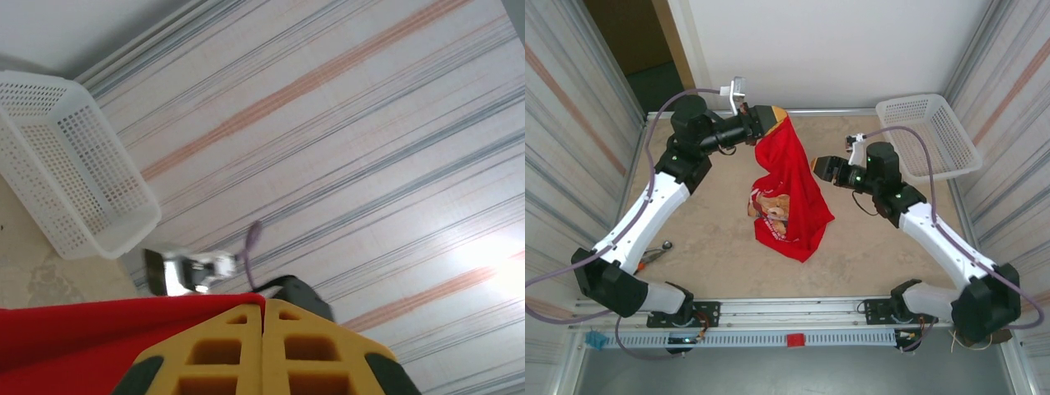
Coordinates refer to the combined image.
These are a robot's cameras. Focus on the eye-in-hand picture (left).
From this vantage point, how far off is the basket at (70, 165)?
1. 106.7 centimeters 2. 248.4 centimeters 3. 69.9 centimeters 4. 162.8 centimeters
3.

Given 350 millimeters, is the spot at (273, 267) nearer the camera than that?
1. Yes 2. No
2.

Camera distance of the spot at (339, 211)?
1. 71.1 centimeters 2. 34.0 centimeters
1.

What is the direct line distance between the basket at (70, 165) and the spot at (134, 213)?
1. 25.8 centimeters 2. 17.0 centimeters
2.

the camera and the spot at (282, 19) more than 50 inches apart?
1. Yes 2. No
2.

